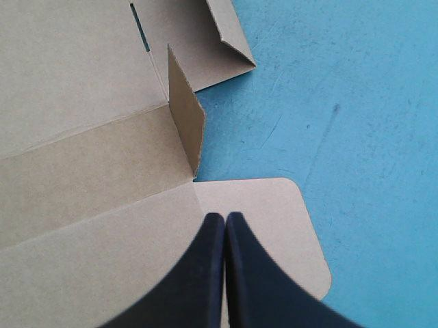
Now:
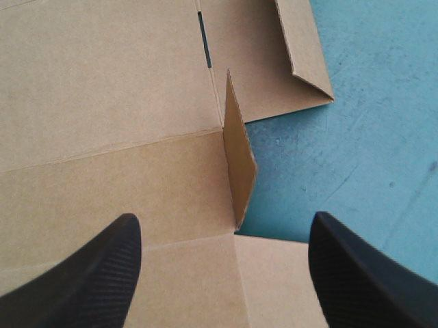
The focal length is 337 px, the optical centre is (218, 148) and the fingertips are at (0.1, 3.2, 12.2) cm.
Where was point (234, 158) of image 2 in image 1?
[183, 119]
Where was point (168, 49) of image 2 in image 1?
[107, 39]
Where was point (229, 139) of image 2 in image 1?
[176, 104]
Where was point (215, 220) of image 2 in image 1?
[175, 174]
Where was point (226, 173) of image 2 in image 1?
[177, 137]
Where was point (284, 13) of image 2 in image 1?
out of view
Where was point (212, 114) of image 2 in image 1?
[157, 91]
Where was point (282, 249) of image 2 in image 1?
[233, 186]
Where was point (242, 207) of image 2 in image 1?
[196, 154]
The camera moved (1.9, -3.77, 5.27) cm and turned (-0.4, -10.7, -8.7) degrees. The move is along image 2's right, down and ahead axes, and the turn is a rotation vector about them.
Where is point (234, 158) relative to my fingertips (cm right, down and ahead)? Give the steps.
Same point in image 1: (183, 119)
Lens distortion: small
With the camera's turn undone = (183, 119) rotated by (0.4, 10.7, 8.7) degrees = (251, 116)
Disparity in y = 116 - 158 = -42 px
Pixels from centre = 116 - 148 = -32 px
Depth = (focal length * move down - pixels from centre * move ahead) / disparity = (337 * (-3.77) - (-32) * 5.27) / (-42) = (-1270.49 - (-168.64)) / (-42) = -1101.85 / (-42) = 26.2 cm
Right of the camera = (x - centre x) * depth / focal length = (234 - 218) * 26.2 / 337 = 1.2 cm
Down from the camera = (y - centre y) * depth / focal length = (158 - 148) * 26.2 / 337 = 0.8 cm
From the fingertips = (right, down, depth) - fingertips = (1.2, 0.8, 26.2) - (0.1, 3.2, 12.2) = (1.1, -2.4, 14.0) cm
Between the fingers? no
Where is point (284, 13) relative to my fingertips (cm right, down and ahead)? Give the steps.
Same point in image 1: out of view, so can't triangulate
Depth by eye ≈ 24.5 cm
Right of the camera = (x - centre x) * depth / focal length = (284 - 218) * 24.5 / 337 = 4.8 cm
Down from the camera = (y - centre y) * depth / focal length = (13 - 148) * 24.5 / 337 = -9.8 cm
From the fingertips = (right, down, depth) - fingertips = (4.8, -9.8, 24.5) - (0.1, 3.2, 12.2) = (4.7, -13.0, 12.3) cm
Between the fingers? no
